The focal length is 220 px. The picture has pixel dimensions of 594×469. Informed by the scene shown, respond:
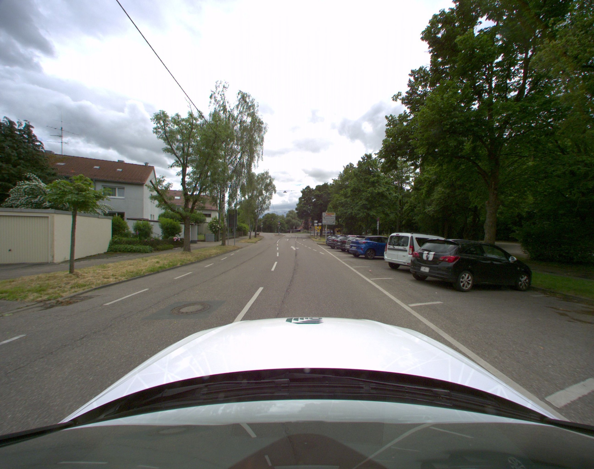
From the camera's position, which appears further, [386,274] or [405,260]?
[405,260]

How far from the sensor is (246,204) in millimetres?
36848

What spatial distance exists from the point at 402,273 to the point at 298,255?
25.9ft

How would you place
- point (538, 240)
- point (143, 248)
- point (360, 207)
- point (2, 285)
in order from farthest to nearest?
1. point (360, 207)
2. point (143, 248)
3. point (538, 240)
4. point (2, 285)

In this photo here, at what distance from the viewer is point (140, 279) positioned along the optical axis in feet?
27.6

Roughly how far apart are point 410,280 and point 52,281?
10990 mm

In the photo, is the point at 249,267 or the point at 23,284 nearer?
the point at 23,284

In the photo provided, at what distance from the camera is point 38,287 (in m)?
6.09

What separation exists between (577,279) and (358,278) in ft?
25.4

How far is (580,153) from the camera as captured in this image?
1033 cm

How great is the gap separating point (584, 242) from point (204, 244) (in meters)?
30.0

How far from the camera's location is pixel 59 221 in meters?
10.6

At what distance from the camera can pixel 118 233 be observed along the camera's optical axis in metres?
17.0

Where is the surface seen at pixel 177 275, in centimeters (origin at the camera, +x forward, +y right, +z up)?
(902, -502, -169)

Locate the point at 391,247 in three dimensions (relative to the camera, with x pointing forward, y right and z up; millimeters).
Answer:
(9572, 3873, -618)

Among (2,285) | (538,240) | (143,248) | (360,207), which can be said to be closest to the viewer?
(2,285)

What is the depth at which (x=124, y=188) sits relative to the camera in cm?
2460

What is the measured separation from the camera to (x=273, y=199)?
156ft

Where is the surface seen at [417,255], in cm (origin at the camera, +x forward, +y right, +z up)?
(734, 384, -72)

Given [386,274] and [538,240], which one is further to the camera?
[538,240]

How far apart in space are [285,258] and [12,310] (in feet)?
34.8

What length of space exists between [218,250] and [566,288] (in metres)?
19.2

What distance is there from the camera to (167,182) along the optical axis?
537 inches
